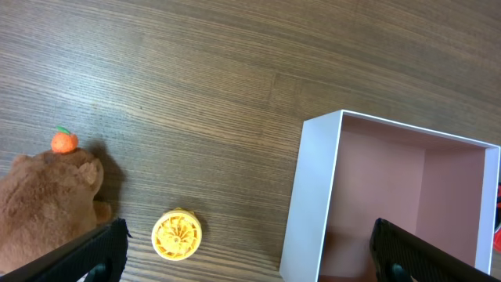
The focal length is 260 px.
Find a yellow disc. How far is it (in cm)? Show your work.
Location: (176, 233)
Edges: (153, 246), (199, 224)
Span in pixels = sqrt((199 - 153)^2 + (246 - 224)^2) = 51 px
Actual span ≈ 5.1 cm
Distance from the camera = focal length * actual span / span in pixels = 260 * 5.1 / 51 = 26.0 cm
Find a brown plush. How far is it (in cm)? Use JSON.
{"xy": [51, 183], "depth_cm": 20.8}
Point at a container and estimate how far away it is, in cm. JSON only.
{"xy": [409, 175], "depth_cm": 35.1}
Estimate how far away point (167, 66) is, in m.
0.298
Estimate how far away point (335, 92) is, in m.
0.337
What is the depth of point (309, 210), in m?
0.261
